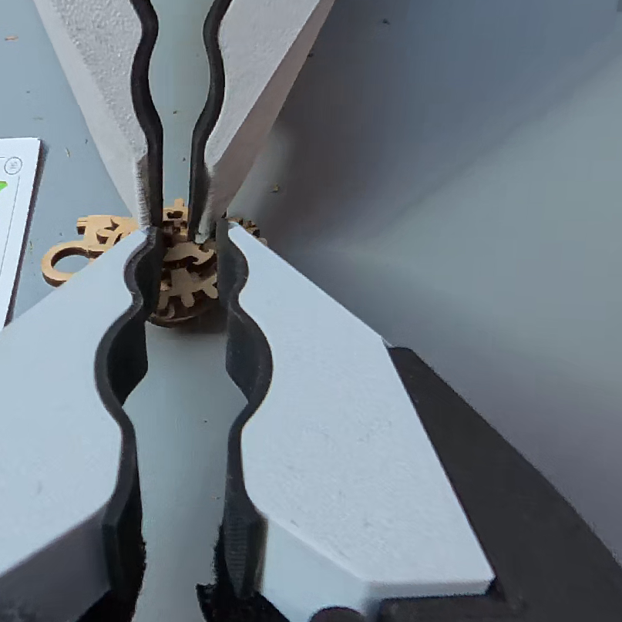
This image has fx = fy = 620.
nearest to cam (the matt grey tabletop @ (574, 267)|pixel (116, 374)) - Pixel (116, 374).
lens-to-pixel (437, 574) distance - 7.0cm.
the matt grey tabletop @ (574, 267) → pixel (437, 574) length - 12.2cm.
